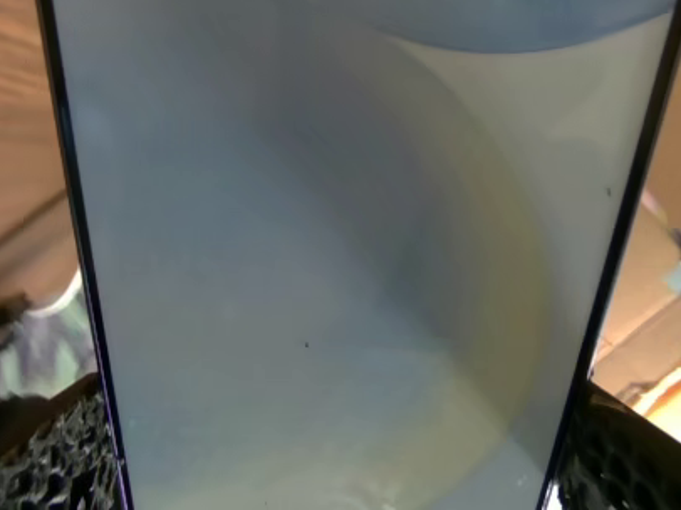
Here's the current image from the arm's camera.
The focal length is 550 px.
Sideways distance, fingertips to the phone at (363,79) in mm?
right by 3
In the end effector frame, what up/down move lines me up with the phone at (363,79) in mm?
up by 56
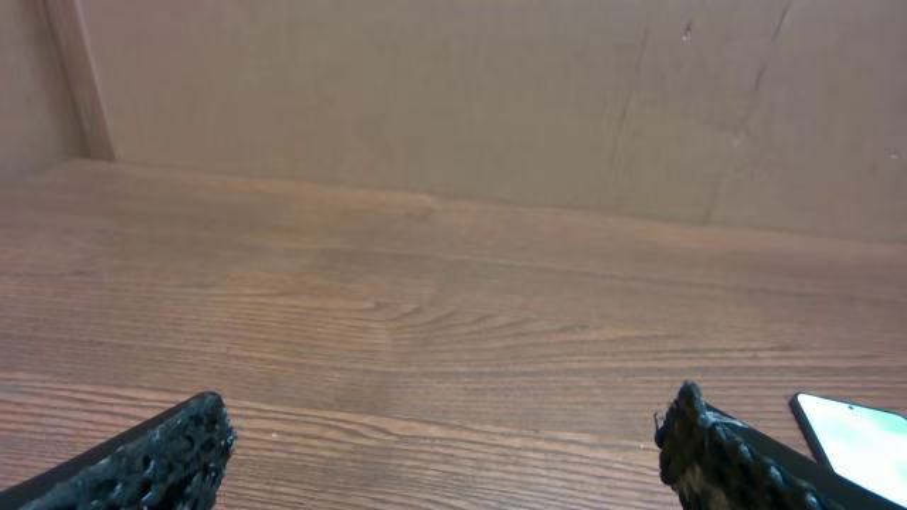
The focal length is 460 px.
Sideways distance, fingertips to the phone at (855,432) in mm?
right by 271
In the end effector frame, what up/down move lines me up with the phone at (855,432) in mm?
down by 171
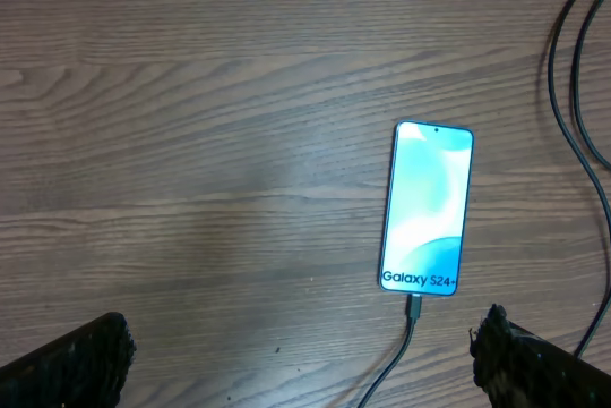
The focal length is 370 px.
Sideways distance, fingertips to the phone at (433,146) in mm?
right by 115
